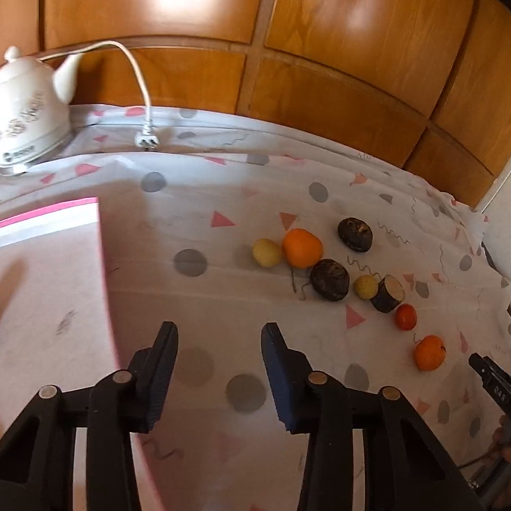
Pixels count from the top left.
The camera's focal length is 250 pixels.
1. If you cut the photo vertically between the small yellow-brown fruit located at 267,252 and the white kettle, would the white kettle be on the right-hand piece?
no
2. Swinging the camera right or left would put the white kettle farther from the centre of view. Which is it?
right
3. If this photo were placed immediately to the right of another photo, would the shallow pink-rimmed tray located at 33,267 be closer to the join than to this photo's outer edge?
yes
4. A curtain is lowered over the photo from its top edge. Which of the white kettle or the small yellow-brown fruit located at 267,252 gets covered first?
the white kettle
